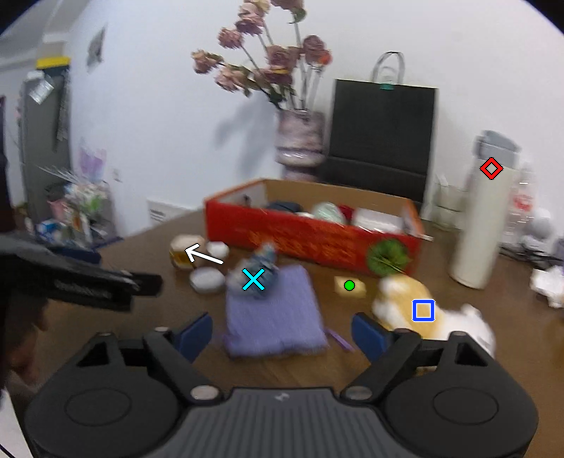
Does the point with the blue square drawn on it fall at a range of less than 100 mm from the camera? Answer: No.
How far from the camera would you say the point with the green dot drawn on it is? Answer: Roughly 314 mm from the viewpoint.
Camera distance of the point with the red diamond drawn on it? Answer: Maybe 257 mm.
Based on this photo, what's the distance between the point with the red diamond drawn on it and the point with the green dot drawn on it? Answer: I'd say 258 mm.
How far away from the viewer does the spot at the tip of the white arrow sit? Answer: The spot at the tip of the white arrow sits about 343 mm away.
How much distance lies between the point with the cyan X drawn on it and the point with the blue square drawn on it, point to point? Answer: Approximately 189 mm.
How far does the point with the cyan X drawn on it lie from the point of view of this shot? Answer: 304 mm from the camera.
